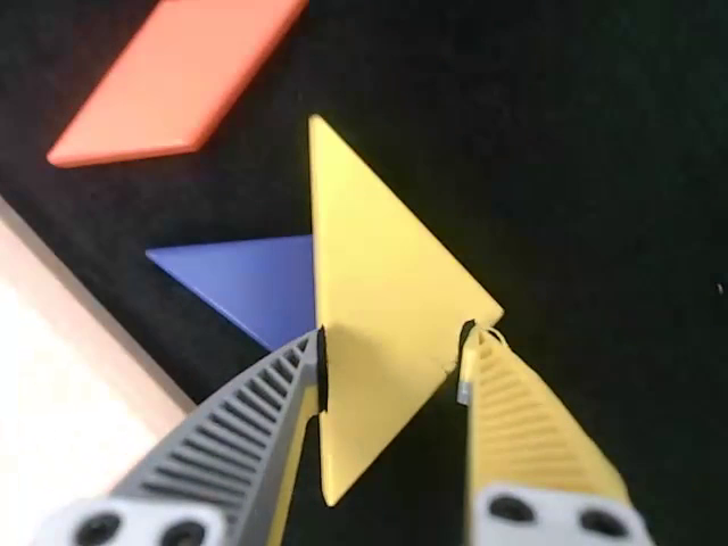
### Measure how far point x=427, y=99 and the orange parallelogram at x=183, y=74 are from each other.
0.064 m

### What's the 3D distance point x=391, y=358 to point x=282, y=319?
0.031 m

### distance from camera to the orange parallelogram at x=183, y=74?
0.132 m

